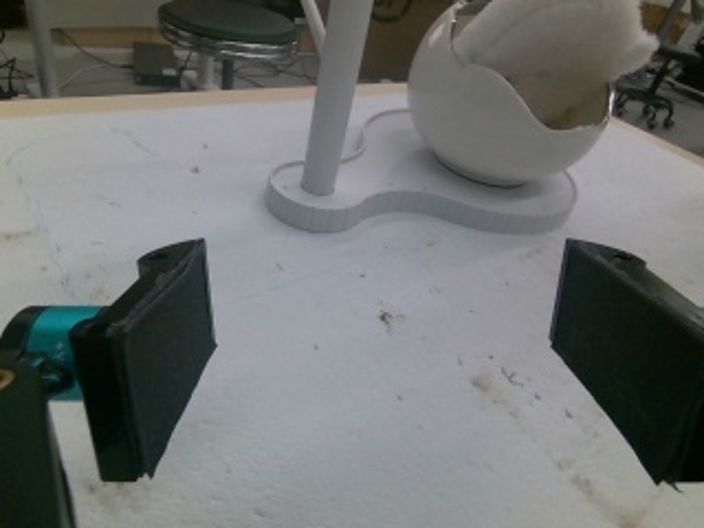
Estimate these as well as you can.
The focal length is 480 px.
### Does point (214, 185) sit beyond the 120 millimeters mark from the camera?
yes

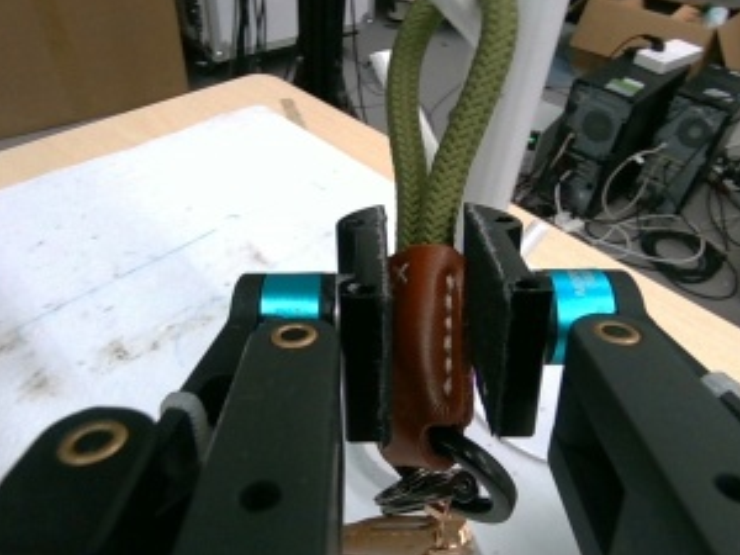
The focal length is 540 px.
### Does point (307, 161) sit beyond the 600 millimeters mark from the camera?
no

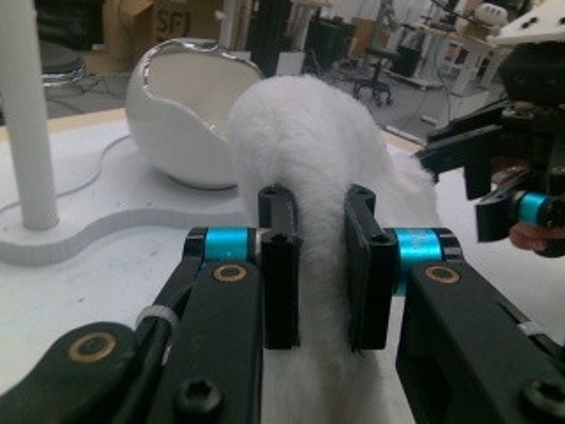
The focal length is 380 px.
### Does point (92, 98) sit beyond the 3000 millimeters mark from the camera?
no

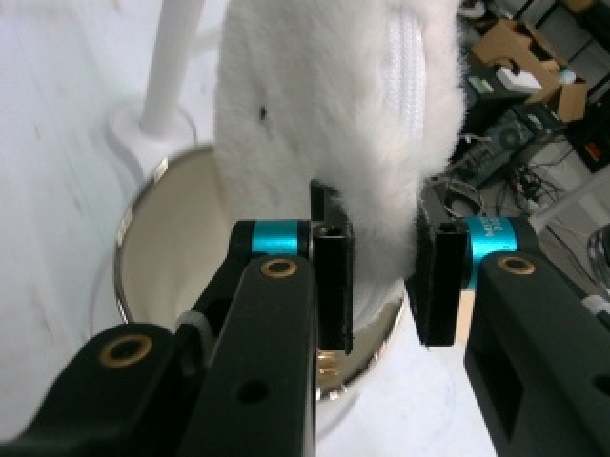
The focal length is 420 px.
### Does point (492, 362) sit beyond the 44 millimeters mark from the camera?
yes

